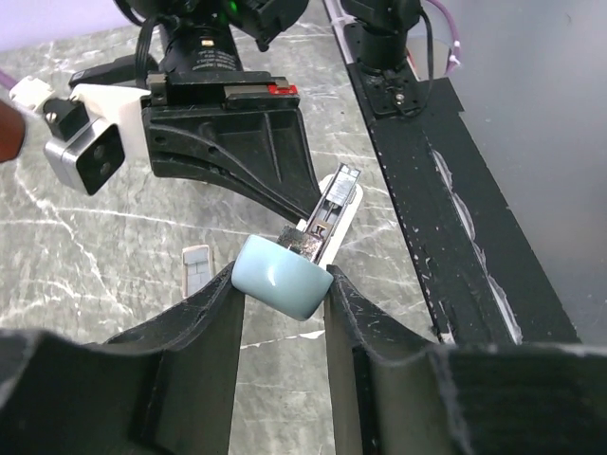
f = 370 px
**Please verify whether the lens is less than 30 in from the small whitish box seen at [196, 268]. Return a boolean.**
true

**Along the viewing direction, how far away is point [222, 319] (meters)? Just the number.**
0.100

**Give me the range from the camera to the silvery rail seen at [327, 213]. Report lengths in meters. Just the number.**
0.221

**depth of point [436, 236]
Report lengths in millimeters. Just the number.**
394

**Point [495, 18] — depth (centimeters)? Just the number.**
55.1

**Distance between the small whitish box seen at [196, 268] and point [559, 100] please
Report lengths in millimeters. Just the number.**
486

